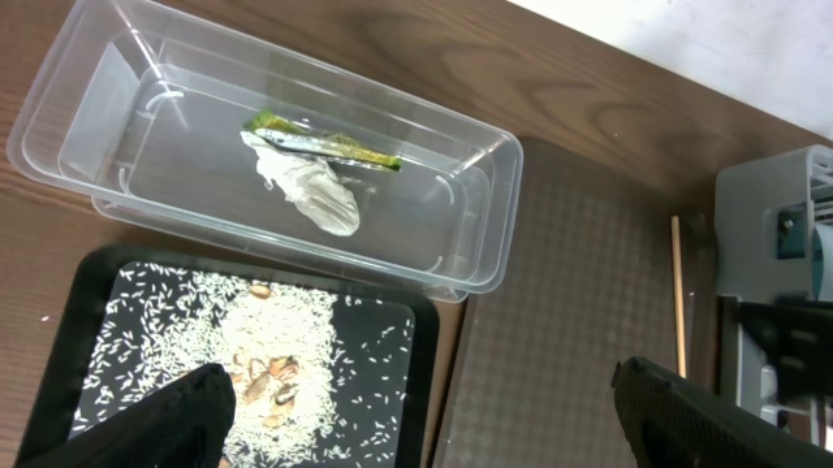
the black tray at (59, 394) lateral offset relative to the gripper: Left: 257mm.
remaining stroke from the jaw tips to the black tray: 146mm.
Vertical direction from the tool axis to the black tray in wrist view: Down.
